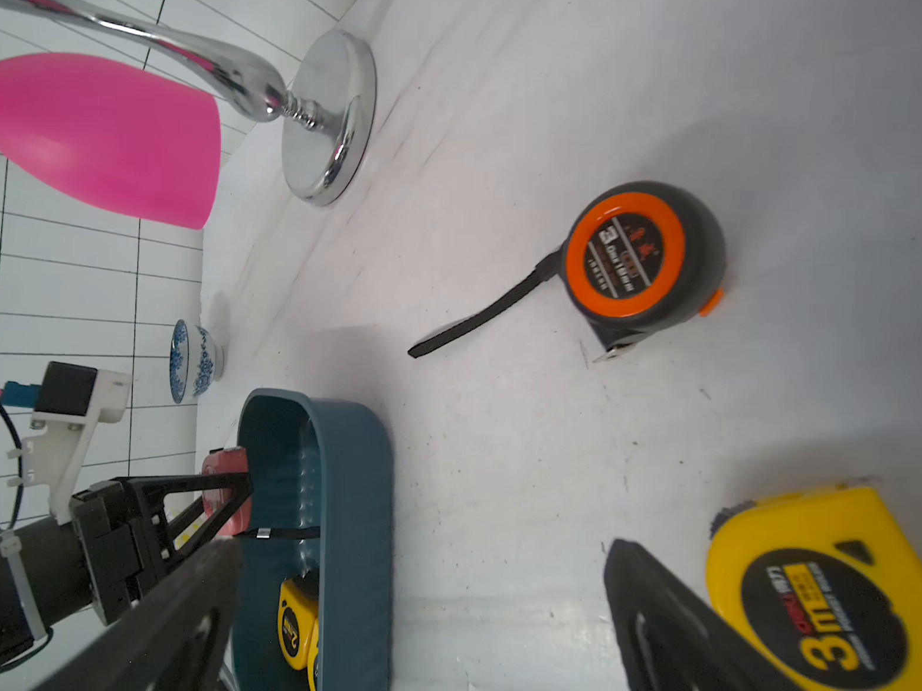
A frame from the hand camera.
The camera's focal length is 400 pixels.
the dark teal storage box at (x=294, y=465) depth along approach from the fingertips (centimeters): 23.1
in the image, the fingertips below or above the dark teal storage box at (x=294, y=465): below
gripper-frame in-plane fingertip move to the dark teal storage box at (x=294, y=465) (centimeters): 12.7 left, then 19.0 down
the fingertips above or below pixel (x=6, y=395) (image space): below
